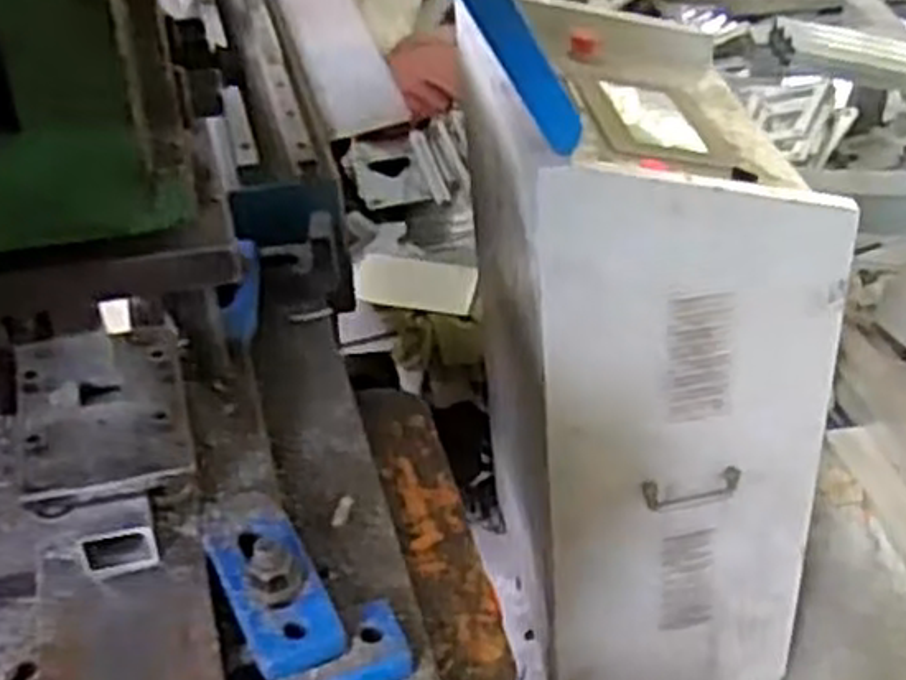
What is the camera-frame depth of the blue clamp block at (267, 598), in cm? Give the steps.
Edge pixels: (245, 518), (309, 671)
True size parallel to the image plane ≈ 10.1 cm
Size in pixels = √((309 - 245)² + (671 - 518)²) = 166 px
Focal length ≈ 1160 px
Distance = focal length × true size / size in pixels = 1160 × 10.1 / 166 = 70.6 cm
